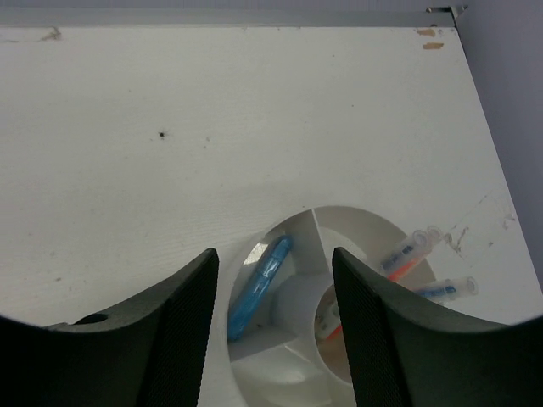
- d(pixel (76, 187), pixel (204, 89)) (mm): 140
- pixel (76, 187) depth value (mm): 265
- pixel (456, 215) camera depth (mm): 357
